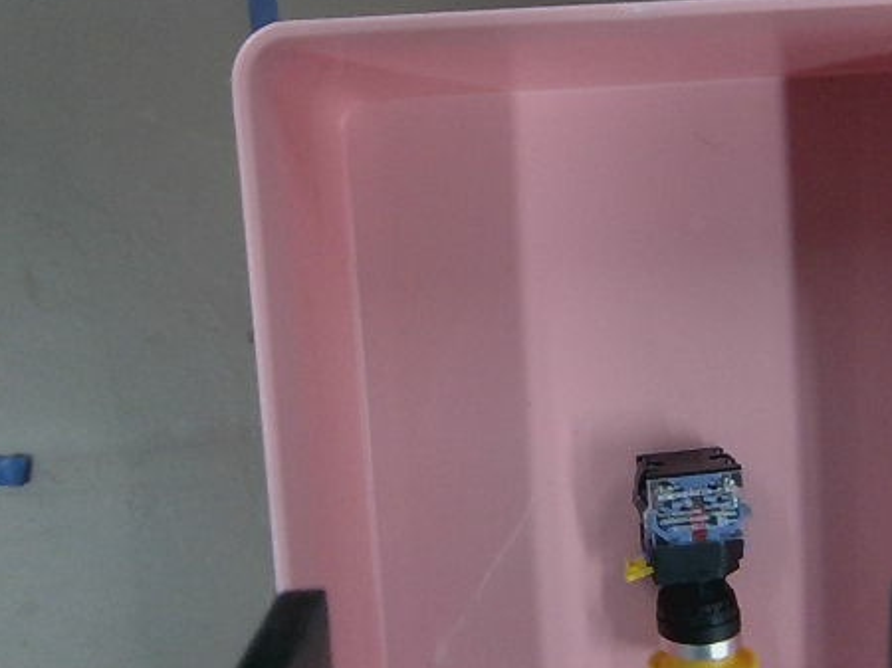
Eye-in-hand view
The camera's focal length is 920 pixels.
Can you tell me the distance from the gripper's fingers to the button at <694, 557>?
About 6.1in.
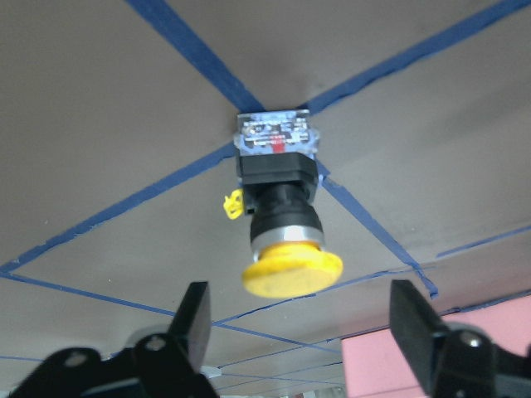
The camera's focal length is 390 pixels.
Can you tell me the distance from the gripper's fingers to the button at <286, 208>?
About 1.5in.
